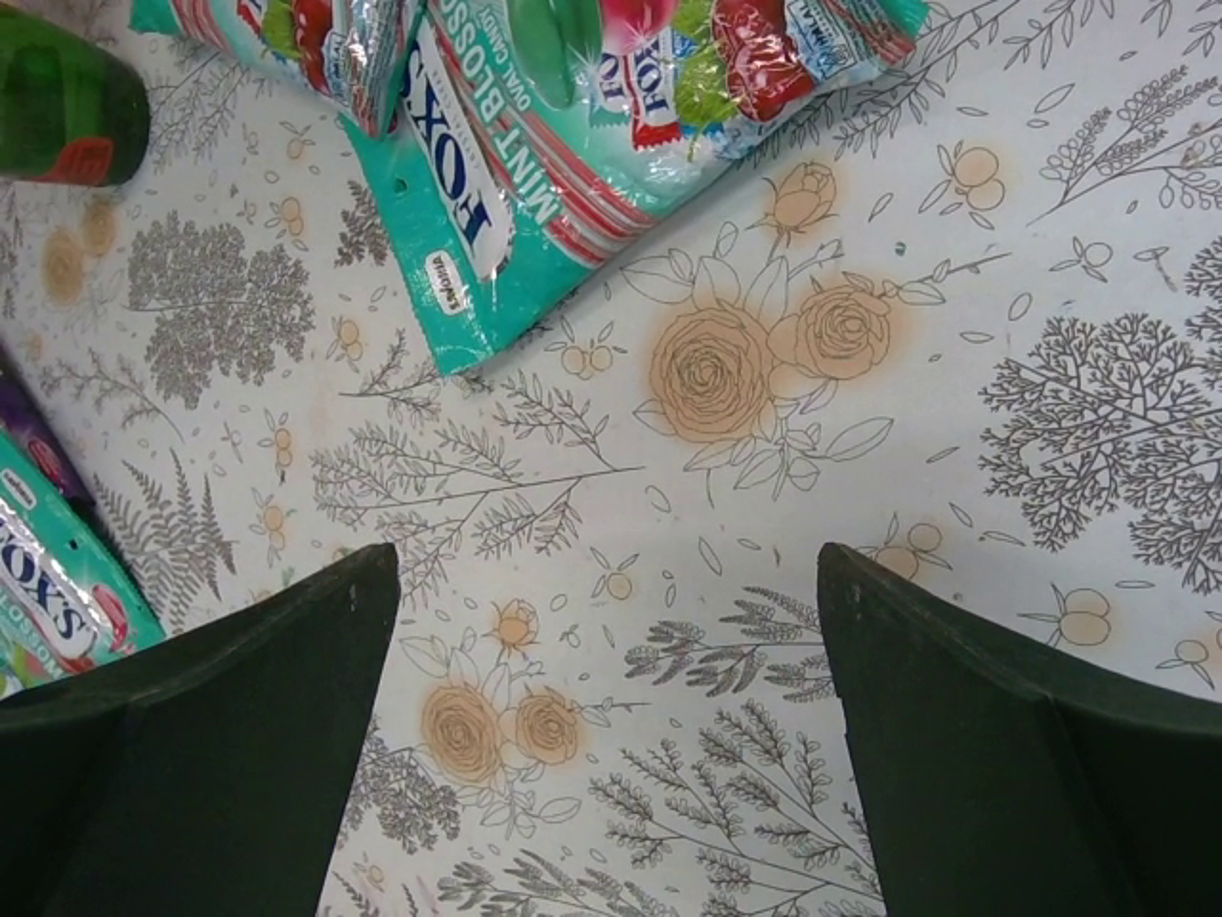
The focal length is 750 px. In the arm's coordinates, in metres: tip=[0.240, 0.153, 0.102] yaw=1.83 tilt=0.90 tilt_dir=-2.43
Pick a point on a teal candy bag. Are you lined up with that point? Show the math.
Teal candy bag: pixel (566, 119)
Where the gripper would land if lowered straight down: (751, 505)
Gap right in the picture: about -0.047 m
Gap up in the picture: about 0.112 m
Picture right, in the arm's axes = (cos(yaw), sin(yaw)) = (cos(1.83), sin(1.83)) = (-0.256, 0.967)
Picture up, in the arm's axes = (-sin(yaw), cos(yaw)) = (-0.967, -0.256)
Move = gap right * picture right + gap up * picture up = -0.047 * (-0.256, 0.967) + 0.112 * (-0.967, -0.256) = (-0.096, -0.074) m
New position = tip + move = (0.240, 0.153) + (-0.096, -0.074) = (0.144, 0.079) m
Length of the move = sqrt((-0.096)^2 + (-0.074)^2) = 0.121 m
Lined up (within 0.02 m)? 0.121 >= 0.02, so no
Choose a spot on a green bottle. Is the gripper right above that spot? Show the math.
Green bottle: pixel (73, 104)
Where the gripper would land if lowered straight down: (751, 505)
Gap right in the picture: about -0.290 m
Gap up in the picture: about 0.156 m
Picture right, in the arm's axes = (cos(yaw), sin(yaw)) = (cos(1.83), sin(1.83)) = (-0.256, 0.967)
Picture up, in the arm's axes = (-sin(yaw), cos(yaw)) = (-0.967, -0.256)
Move = gap right * picture right + gap up * picture up = -0.290 * (-0.256, 0.967) + 0.156 * (-0.967, -0.256) = (-0.077, -0.320) m
New position = tip + move = (0.240, 0.153) + (-0.077, -0.320) = (0.163, -0.167) m
Length of the move = sqrt((-0.077)^2 + (-0.320)^2) = 0.329 m
Lined up (within 0.02 m)? 0.329 >= 0.02, so no
